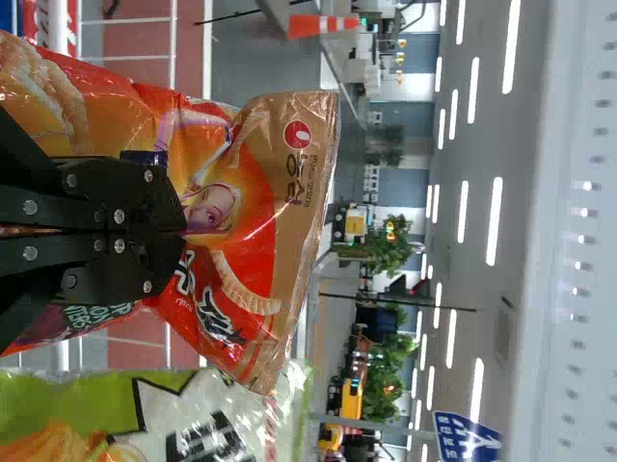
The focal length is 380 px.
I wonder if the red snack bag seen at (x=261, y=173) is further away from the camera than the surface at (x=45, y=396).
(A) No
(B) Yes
(A)
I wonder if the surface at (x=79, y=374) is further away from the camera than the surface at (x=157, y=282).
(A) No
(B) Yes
(B)
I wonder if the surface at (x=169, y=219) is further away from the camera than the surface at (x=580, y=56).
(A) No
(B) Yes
(A)
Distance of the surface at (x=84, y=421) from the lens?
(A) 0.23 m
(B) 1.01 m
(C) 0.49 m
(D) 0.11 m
(A)
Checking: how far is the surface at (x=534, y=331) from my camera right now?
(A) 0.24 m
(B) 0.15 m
(A)
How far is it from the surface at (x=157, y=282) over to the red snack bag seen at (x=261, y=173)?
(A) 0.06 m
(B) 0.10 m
(A)
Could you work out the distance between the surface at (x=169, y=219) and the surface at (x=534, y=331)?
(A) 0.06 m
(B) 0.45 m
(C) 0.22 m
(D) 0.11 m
(C)
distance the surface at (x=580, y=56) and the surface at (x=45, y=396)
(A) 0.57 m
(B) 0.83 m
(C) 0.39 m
(C)
